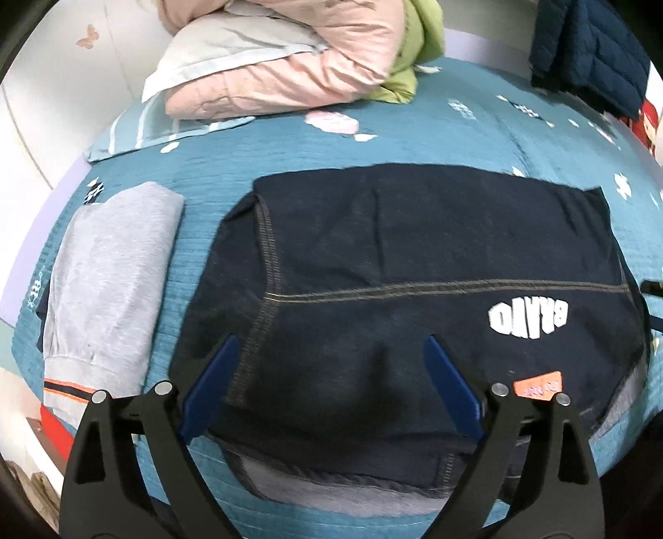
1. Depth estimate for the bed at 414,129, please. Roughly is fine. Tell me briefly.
34 centimeters or so.
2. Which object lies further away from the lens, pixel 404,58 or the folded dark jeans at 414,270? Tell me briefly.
Probably pixel 404,58.
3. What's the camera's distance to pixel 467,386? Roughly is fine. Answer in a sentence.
That's 7 centimeters.
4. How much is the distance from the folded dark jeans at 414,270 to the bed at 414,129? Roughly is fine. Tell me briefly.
roughly 27 centimeters
